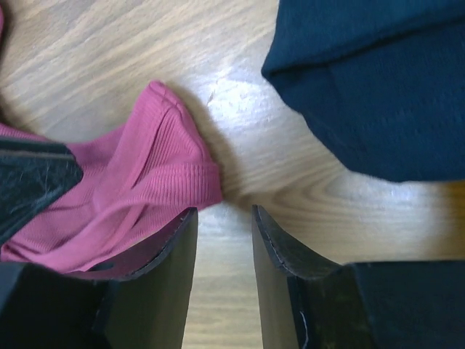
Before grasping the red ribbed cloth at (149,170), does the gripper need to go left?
Yes.

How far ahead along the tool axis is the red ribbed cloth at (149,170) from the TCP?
About 0.9 inches.

